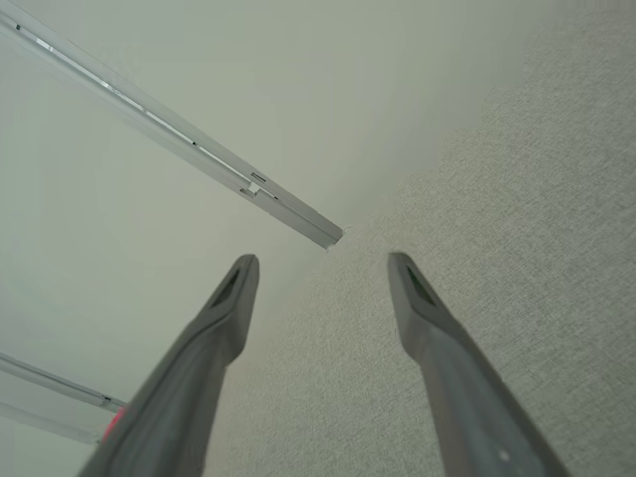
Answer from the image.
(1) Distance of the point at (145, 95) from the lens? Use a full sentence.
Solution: In this image, the depth of the point at (145, 95) is roughly 64.9 centimeters.
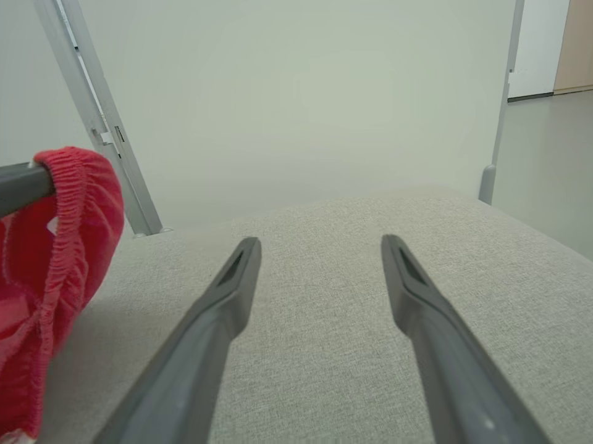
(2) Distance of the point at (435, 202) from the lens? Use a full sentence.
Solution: In this image, the depth of the point at (435, 202) is roughly 45.6 centimeters.
